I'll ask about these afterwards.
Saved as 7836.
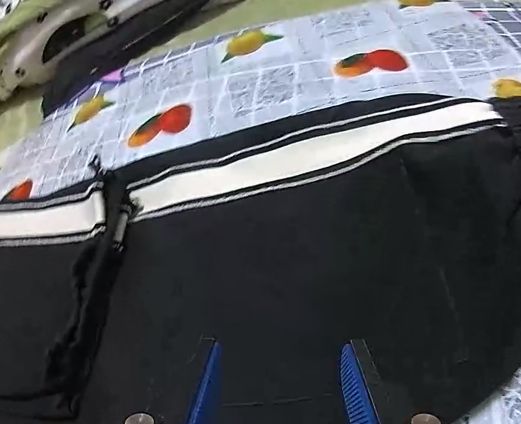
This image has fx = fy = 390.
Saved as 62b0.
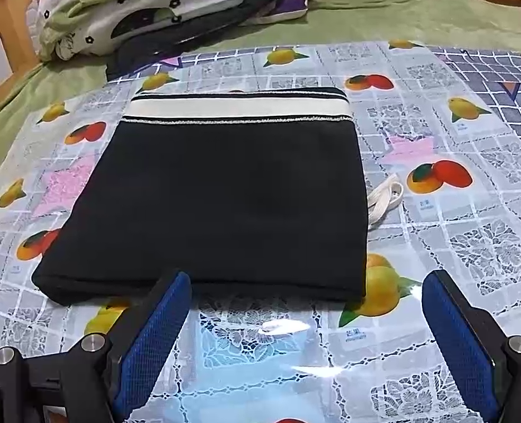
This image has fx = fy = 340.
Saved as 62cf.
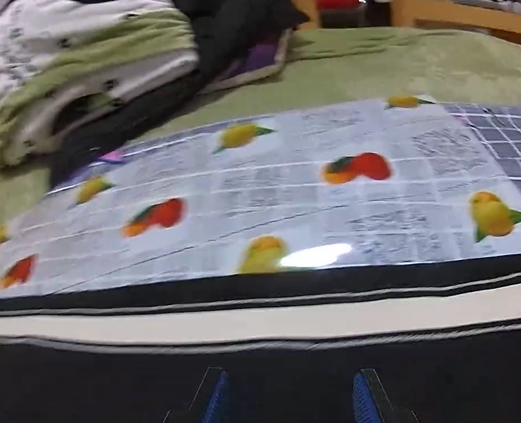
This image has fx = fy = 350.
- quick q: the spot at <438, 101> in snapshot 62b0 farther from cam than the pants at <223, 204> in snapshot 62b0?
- Yes
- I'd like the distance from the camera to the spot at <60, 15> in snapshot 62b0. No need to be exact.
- The camera is 670 mm from the spot at <60, 15> in snapshot 62b0.
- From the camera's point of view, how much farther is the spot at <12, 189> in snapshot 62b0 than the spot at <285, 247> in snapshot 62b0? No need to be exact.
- by 178 mm
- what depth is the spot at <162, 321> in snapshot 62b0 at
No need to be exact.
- 93 mm, roughly.
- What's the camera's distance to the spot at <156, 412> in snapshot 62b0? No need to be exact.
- It's roughly 238 mm from the lens.
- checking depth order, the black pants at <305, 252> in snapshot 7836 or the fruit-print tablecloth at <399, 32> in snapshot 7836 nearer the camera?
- The black pants sit closer.
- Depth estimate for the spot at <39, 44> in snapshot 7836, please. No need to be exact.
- 603 mm.
